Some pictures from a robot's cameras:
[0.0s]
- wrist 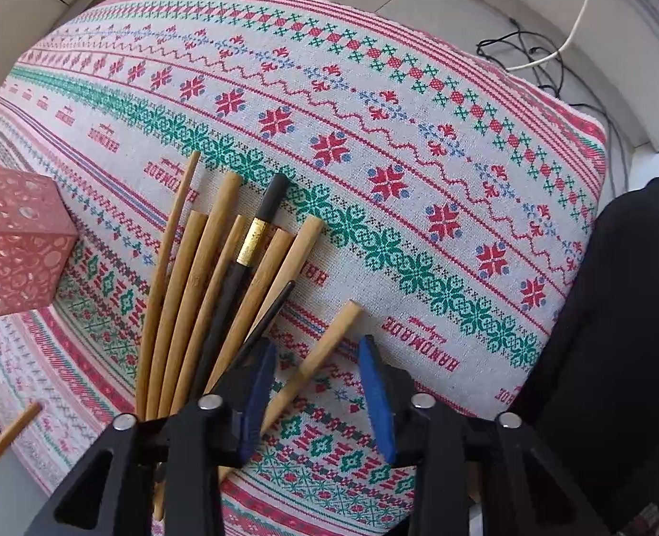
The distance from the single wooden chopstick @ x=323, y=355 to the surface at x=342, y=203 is 66 millimetres.
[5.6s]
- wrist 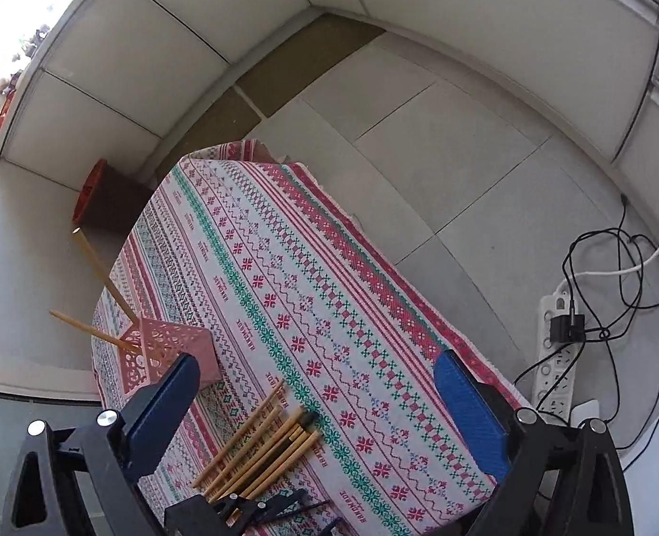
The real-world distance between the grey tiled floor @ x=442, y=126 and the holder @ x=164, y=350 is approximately 649 millimetres.
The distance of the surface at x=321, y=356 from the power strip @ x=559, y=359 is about 381 millimetres.
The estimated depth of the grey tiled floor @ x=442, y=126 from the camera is 559 millimetres.
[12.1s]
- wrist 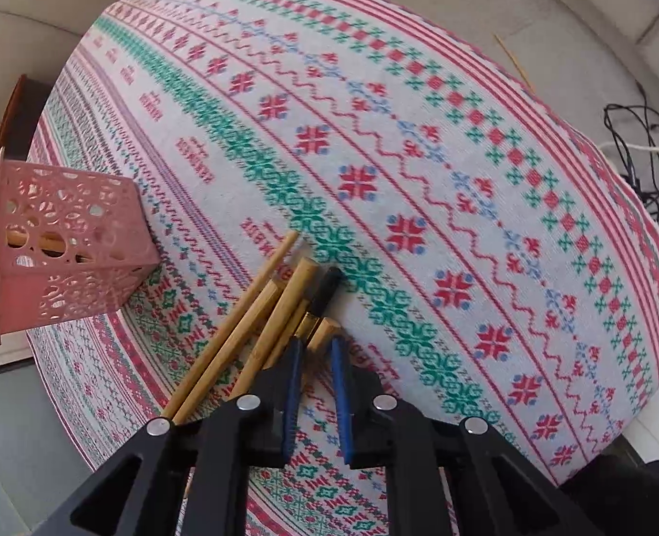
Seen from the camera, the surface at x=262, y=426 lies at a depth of 70 millimetres.
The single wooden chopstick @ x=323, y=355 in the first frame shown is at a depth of 124 millimetres.
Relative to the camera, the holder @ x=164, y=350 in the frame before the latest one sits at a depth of 265 millimetres.
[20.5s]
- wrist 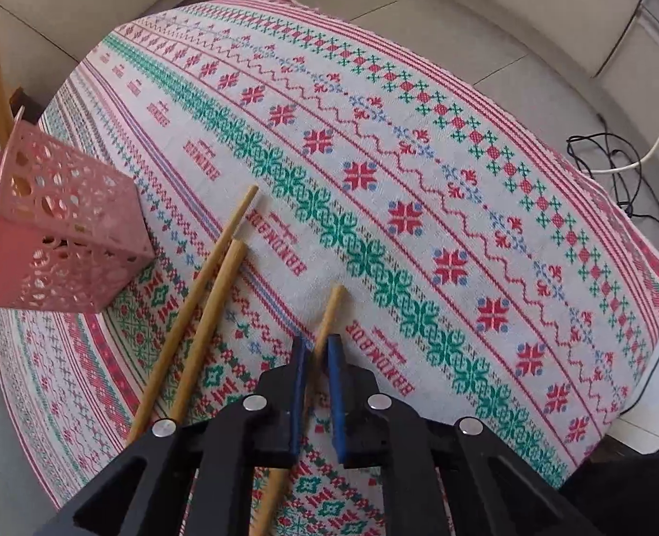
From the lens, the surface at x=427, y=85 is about 133 millimetres away.
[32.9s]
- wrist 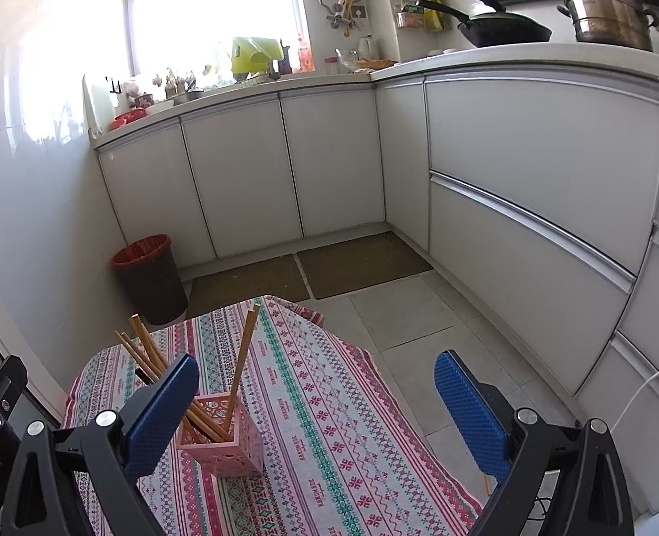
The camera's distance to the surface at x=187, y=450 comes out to 256 millimetres.
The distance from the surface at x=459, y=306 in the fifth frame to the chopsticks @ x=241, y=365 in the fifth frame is 849 millimetres.
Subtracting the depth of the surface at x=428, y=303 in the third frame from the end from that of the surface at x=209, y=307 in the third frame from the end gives 32 millimetres.
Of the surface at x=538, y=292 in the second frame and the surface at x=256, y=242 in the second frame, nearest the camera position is the surface at x=256, y=242 in the second frame.
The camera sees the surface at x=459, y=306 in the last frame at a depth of 950 millimetres.
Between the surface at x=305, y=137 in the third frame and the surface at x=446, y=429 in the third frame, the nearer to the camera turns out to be the surface at x=446, y=429 in the third frame.
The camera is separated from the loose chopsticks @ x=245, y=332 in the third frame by 133 millimetres.
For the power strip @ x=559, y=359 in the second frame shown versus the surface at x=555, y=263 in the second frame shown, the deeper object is the surface at x=555, y=263 in the second frame shown.
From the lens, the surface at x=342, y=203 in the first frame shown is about 125 millimetres away.
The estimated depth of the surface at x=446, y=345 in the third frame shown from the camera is 113 millimetres.
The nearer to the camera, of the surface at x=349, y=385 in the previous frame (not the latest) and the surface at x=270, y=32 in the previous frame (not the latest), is the surface at x=349, y=385 in the previous frame (not the latest).
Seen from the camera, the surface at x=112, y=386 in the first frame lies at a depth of 139 millimetres.
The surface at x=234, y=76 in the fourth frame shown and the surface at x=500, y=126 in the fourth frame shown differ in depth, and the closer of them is the surface at x=500, y=126 in the fourth frame shown.
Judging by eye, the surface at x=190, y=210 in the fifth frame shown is 1151 millimetres from the camera.
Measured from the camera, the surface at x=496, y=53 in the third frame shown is 100 millimetres away.
